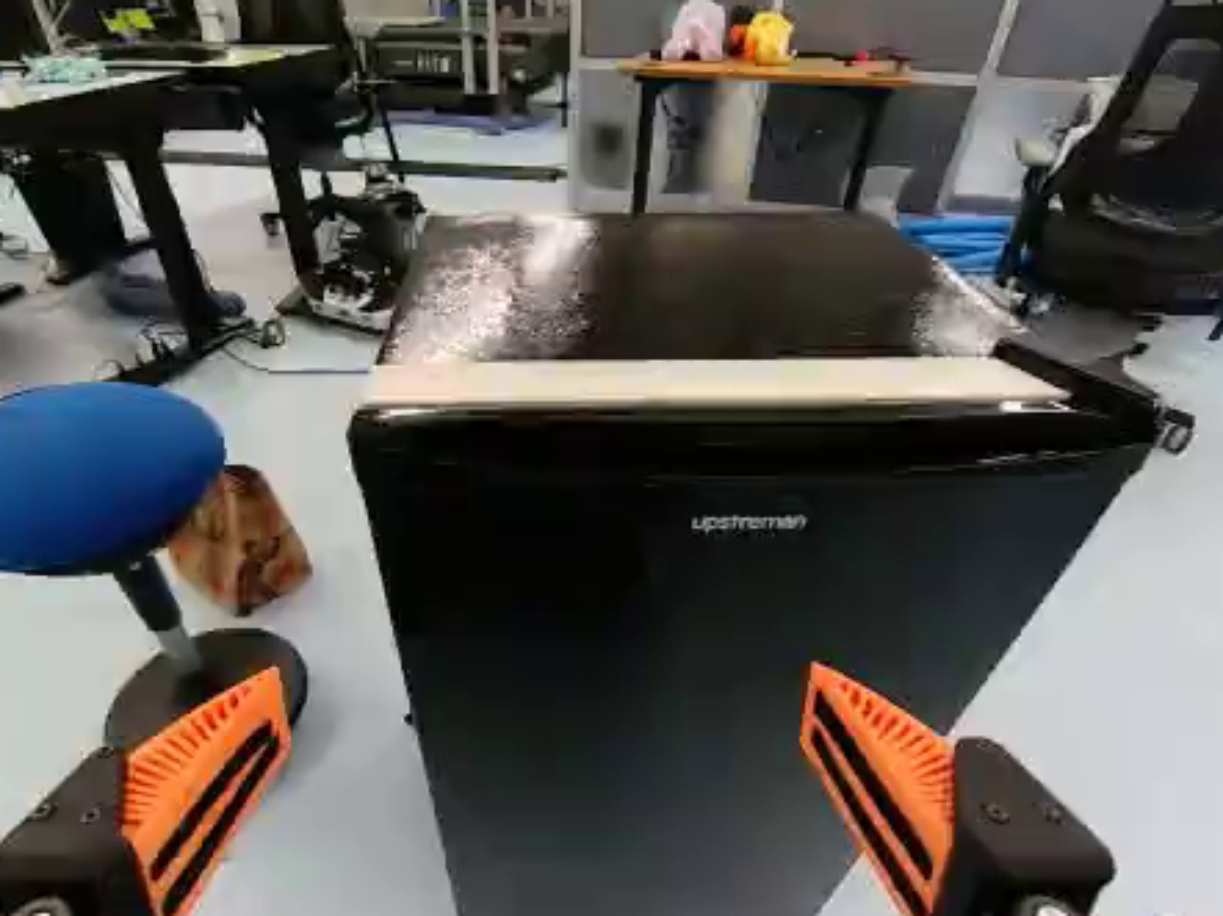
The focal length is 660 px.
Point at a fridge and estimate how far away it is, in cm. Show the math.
Pixel: (654, 612)
Edges: (384, 584), (1067, 566)
Span in pixels = √((1067 - 384)² + (584 - 566)²) = 683 px
Physical span ≈ 45.4 cm
Distance = focal length × physical span / span in pixels = 660 × 45.4 / 683 = 43.9 cm
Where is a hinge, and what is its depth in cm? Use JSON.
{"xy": [1144, 410], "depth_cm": 37.1}
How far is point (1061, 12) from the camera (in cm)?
231.1
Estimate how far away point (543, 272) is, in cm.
52.6
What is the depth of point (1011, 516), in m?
0.41
